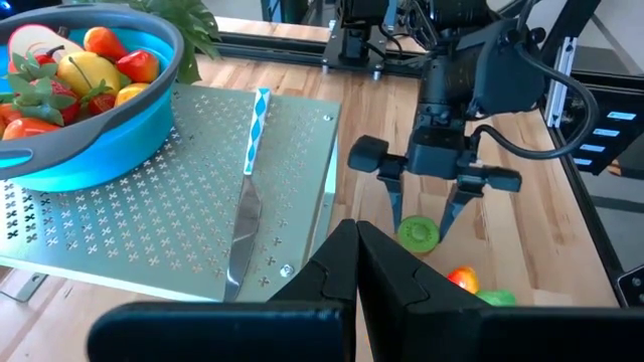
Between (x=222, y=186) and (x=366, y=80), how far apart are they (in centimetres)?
46.8

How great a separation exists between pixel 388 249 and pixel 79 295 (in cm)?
41.7

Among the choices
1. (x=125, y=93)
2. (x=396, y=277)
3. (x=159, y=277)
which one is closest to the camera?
(x=396, y=277)

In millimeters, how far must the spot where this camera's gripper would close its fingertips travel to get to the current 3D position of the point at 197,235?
165

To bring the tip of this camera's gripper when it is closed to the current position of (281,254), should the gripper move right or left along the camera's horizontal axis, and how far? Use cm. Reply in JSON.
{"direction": "left", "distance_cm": 4.0}

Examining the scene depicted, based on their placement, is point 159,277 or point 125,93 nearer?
point 159,277

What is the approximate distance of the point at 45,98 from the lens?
0.707 feet

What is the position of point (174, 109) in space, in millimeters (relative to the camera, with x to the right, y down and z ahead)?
(-157, -79, 341)

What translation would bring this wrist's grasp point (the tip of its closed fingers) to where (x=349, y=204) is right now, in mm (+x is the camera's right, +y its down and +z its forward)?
(25, 9, 341)

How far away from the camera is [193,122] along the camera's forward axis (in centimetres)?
32.6

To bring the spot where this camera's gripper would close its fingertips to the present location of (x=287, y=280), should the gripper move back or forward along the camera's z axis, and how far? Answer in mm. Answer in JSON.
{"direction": "forward", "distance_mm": 107}

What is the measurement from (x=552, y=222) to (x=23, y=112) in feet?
1.838

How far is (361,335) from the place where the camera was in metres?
0.338

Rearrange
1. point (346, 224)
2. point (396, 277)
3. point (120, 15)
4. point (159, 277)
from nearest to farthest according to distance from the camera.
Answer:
point (396, 277)
point (346, 224)
point (159, 277)
point (120, 15)

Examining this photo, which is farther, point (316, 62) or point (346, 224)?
point (316, 62)

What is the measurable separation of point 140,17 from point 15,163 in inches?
7.48

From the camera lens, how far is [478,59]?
0.278 metres

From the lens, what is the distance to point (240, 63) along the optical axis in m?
0.689

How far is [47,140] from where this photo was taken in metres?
0.185

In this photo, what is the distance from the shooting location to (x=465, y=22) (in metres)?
0.316

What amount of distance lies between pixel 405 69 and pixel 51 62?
56.9 cm

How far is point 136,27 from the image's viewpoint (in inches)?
12.20

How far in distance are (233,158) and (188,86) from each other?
13.6 cm

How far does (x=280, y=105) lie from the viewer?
34.5cm

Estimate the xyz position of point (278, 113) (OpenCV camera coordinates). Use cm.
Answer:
(-4.7, -7.3, 33.6)

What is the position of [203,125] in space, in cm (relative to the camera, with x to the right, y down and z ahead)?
(-12.0, -5.9, 32.4)

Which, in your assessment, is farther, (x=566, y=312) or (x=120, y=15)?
(x=120, y=15)
